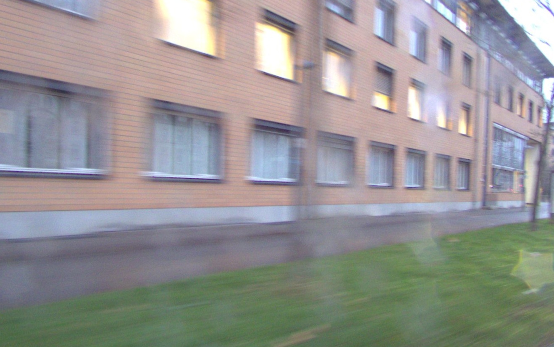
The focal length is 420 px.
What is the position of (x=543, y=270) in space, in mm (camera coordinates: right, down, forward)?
(4400, 1546, 7108)

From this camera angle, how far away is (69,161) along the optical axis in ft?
37.9

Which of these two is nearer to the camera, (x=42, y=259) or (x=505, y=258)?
(x=42, y=259)

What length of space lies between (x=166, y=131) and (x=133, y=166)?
1.81 m

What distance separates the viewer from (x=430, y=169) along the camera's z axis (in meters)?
24.0

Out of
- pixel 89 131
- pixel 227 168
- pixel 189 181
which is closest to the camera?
pixel 89 131

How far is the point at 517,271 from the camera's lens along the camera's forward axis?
708cm

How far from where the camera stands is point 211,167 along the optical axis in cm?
1303

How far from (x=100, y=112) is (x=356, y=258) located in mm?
6963

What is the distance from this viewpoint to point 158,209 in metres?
10.8

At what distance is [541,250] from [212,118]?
909cm

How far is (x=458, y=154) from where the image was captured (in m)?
27.2

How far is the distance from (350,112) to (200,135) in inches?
307

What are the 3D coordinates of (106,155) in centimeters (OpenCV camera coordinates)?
(-415, -42, 997)

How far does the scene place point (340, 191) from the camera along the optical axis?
17272mm

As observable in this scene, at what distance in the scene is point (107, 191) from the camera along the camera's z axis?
9804 mm

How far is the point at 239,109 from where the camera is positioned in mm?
13071

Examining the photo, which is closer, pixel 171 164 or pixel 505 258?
pixel 505 258

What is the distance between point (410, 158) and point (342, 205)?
794cm

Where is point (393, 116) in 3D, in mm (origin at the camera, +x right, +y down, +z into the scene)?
(5604, -2626, 20653)

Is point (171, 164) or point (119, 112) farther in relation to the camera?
point (171, 164)

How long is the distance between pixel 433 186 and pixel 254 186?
14.3m

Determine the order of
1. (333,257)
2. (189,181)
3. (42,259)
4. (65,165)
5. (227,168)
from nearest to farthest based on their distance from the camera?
(42,259)
(333,257)
(65,165)
(189,181)
(227,168)
